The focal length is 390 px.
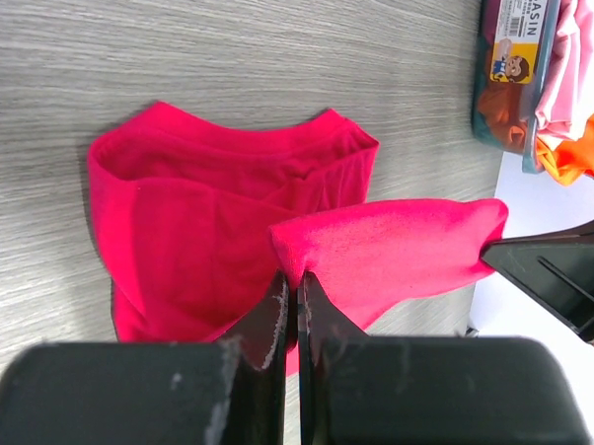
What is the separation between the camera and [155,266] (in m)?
0.224

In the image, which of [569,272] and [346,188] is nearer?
[569,272]

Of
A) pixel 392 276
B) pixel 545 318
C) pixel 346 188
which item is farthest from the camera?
pixel 545 318

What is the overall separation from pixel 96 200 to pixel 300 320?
15.1cm

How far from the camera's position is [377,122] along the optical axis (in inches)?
14.11

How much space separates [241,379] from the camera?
0.039m

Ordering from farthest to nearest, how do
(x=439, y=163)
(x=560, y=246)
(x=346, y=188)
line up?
(x=439, y=163) > (x=346, y=188) > (x=560, y=246)

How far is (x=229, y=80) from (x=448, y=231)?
160 millimetres

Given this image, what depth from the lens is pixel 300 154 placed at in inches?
11.40

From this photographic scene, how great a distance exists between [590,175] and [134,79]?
0.543 m

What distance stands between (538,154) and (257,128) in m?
0.377

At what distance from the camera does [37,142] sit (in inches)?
7.10

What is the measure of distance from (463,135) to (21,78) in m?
0.468

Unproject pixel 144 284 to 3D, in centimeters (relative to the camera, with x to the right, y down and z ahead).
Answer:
(-8.7, 3.6, 22.3)

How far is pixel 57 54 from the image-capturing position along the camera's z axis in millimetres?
177

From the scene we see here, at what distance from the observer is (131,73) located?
7.91 inches

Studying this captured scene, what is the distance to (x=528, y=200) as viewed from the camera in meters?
0.645

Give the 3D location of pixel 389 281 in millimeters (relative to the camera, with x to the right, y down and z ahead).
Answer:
(48, 31, 201)

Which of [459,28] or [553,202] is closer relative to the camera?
[459,28]

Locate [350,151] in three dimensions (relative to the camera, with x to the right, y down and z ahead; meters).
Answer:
(0.046, -0.060, 0.327)

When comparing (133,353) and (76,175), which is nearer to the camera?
(133,353)

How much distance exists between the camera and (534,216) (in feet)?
2.118

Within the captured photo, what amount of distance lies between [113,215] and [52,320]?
0.213 feet
